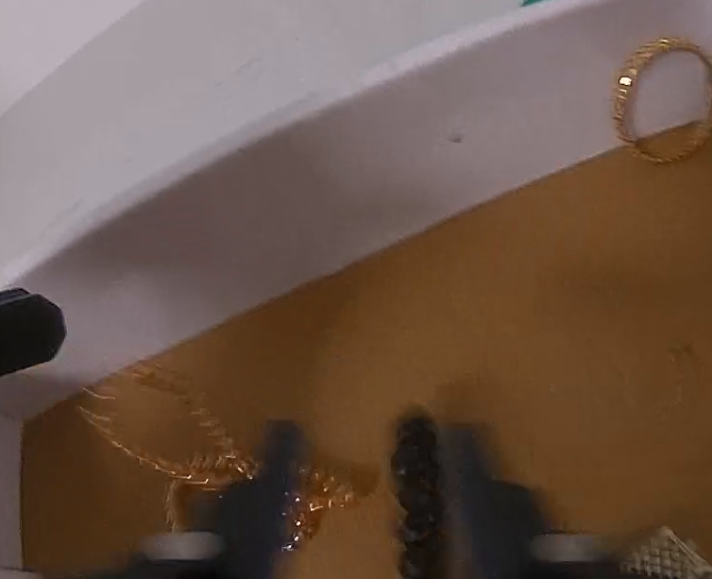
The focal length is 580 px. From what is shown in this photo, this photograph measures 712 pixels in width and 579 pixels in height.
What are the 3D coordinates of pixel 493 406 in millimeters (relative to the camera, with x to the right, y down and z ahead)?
(56, 48, 229)

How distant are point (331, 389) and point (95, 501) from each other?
0.457ft

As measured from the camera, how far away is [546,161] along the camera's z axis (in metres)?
0.274

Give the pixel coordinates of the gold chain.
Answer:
(184, 440)

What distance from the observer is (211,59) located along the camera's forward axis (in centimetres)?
51.2

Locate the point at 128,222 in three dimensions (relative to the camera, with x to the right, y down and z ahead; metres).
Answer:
(-0.095, -0.028, 0.229)

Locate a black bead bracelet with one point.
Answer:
(416,536)

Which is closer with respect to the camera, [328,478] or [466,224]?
[328,478]

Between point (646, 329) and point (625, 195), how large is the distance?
7.6 cm

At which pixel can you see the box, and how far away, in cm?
(212,215), 24.1 cm

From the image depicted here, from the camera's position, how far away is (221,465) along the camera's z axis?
0.253 m

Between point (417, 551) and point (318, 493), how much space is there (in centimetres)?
5.1

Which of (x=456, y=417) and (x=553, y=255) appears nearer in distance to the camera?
(x=456, y=417)

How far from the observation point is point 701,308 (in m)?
0.219

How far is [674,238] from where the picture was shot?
0.241 meters

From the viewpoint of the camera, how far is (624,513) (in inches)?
7.35

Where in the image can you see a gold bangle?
[665,100]

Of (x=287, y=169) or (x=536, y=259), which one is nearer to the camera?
(x=287, y=169)

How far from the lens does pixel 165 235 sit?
9.50 inches

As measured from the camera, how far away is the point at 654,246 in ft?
0.799

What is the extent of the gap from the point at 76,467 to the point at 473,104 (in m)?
0.272
